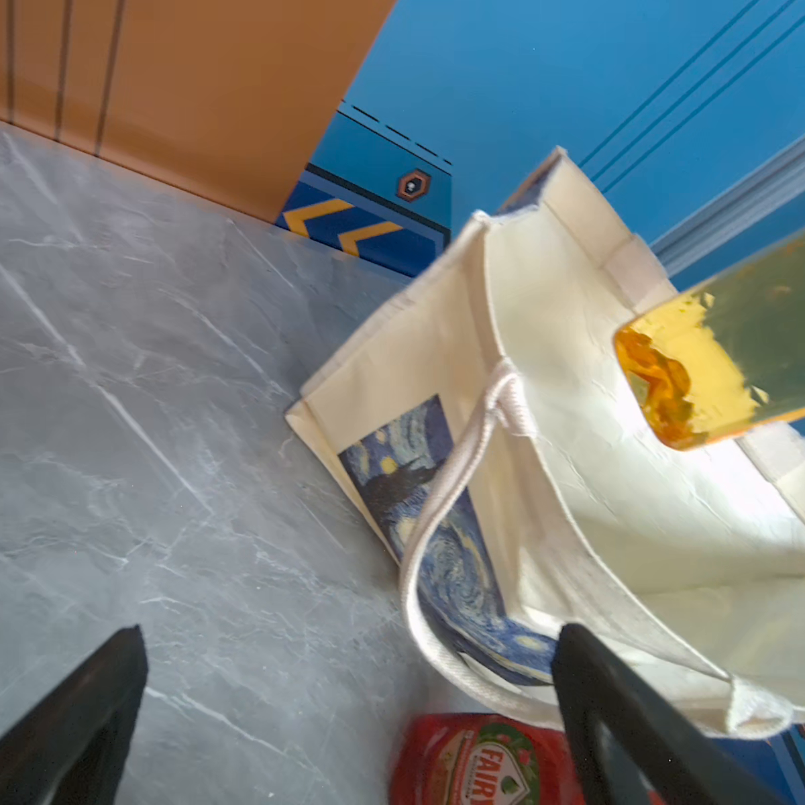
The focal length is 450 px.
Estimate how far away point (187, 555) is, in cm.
33.6
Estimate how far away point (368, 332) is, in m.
0.313
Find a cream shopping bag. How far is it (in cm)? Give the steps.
Location: (750, 624)
Edges: (448, 678), (730, 441)
Size in pixels = sqrt((730 - 448)^2 + (678 - 441)^2) = 368 px
True size: about 26.3 cm
Distance = focal length * true size / size in pixels = 450 * 26.3 / 368 = 32.2 cm
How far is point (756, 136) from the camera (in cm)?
58.9
